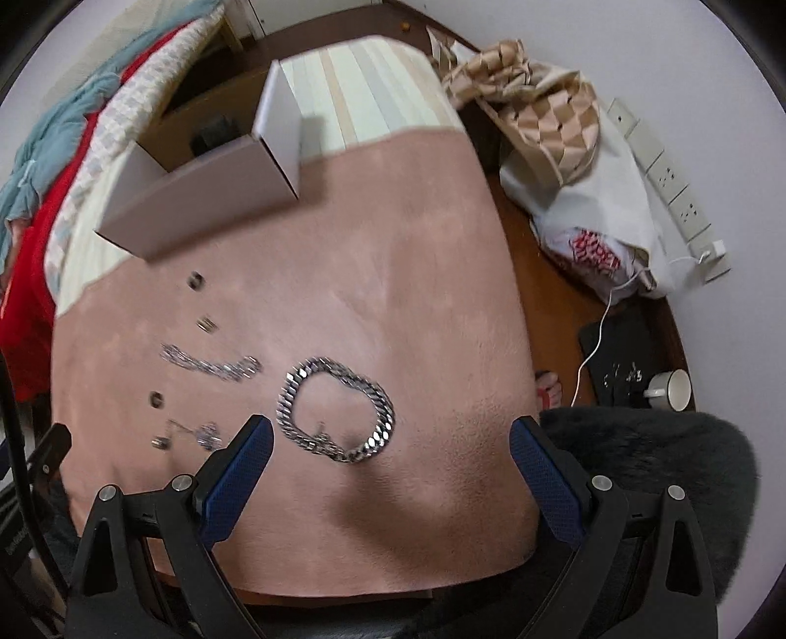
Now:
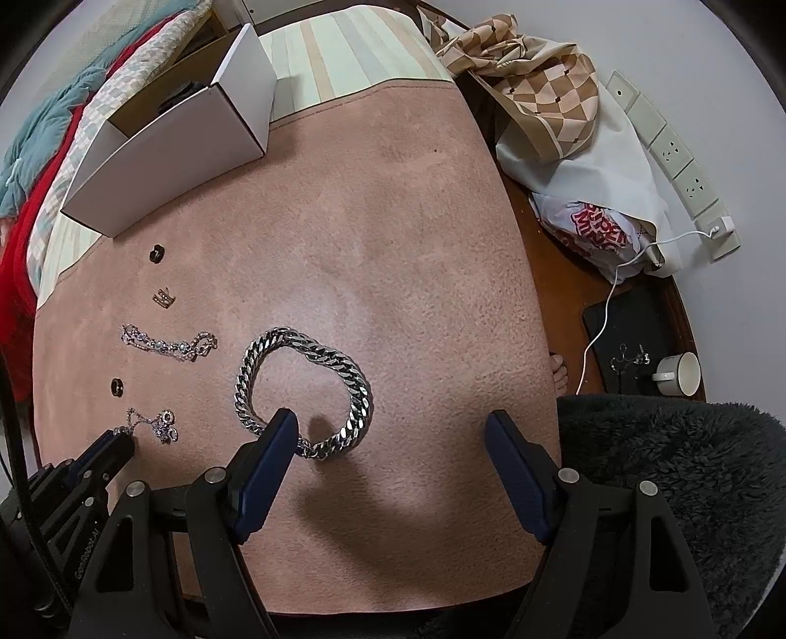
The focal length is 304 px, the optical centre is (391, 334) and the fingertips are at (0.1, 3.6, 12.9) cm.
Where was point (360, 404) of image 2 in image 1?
[384, 420]
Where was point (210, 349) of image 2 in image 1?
[255, 371]
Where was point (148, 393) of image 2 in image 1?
[190, 407]
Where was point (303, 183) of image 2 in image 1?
[334, 229]
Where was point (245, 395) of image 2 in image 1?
[288, 411]
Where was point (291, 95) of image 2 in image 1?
[317, 136]
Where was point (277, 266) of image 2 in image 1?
[314, 304]
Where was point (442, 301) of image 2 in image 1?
[450, 338]
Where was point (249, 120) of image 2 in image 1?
[285, 169]
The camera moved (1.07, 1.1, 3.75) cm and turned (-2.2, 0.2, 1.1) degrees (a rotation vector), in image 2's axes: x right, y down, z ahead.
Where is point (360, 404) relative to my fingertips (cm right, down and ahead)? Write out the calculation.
Same point in image 1: (384, 420)
Lens distortion: small
Without the rotation = (384, 420) rotated by (2.2, -0.2, -1.1) degrees = (385, 408)
Shift in x = 385 - 360 = 25 px
Pixels from centre = 385 - 391 = -6 px
Depth = (focal length * move right - pixels from centre * move ahead) / shift = (304 * 1.07 - (-6) * 3.75) / 25 = (325.28 - (-22.5)) / 25 = 347.78 / 25 = 13.9 cm
Right of the camera = (x - centre x) * depth / focal length = (360 - 391) * 13.9 / 304 = -1.4 cm
Down from the camera = (y - centre y) * depth / focal length = (404 - 334) * 13.9 / 304 = 3.2 cm
From the fingertips = (right, down, depth) - fingertips = (-1.4, 3.2, 13.9) - (0.1, 3.6, 12.9) = (-1.5, -0.4, 1.0) cm
Between the fingers? maybe
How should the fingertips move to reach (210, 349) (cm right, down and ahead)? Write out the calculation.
Same point in image 1: (255, 371)
Lens distortion: too large to triangulate
Estimated depth ≈ 14.7 cm
Right of the camera ≈ -10.0 cm
Down from the camera ≈ 0.8 cm
From the fingertips = (right, down, depth) - fingertips = (-10.0, 0.8, 14.7) - (0.1, 3.6, 12.9) = (-10.1, -2.8, 1.8) cm
Between the fingers? no
